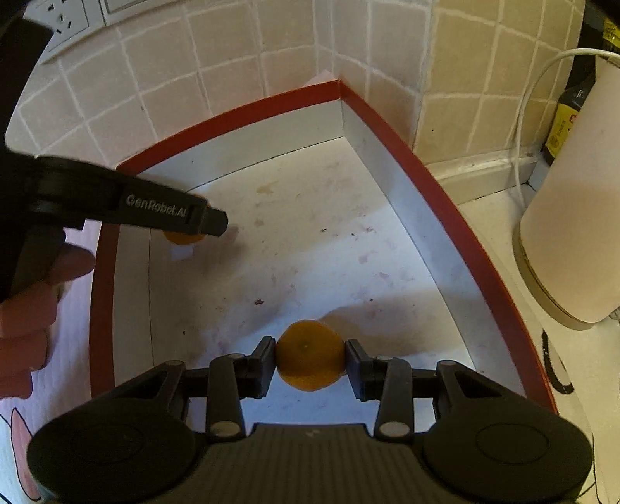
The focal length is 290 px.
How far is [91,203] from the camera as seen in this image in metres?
0.088

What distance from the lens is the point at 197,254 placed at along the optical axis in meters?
0.228

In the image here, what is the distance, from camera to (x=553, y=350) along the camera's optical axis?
150 mm

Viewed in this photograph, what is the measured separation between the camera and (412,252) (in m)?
0.207

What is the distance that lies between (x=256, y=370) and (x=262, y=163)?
226 mm

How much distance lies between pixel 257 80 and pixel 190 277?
10.18 inches

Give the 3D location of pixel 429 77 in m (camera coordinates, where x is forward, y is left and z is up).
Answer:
(0.169, -0.091, 0.150)

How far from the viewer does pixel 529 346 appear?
10.3cm

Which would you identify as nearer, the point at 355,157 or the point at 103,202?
the point at 103,202

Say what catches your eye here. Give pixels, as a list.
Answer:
- pale jug [574, 217]

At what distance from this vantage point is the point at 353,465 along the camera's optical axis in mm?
45

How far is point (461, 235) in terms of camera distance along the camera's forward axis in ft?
0.459

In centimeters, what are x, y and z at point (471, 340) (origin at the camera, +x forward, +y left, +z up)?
(15.3, -9.8, -4.1)

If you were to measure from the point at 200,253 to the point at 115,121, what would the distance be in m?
0.220

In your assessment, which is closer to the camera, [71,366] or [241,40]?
[71,366]

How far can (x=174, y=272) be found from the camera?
22.1 cm

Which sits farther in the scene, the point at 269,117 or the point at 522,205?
the point at 522,205

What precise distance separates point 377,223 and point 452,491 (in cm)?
20.3
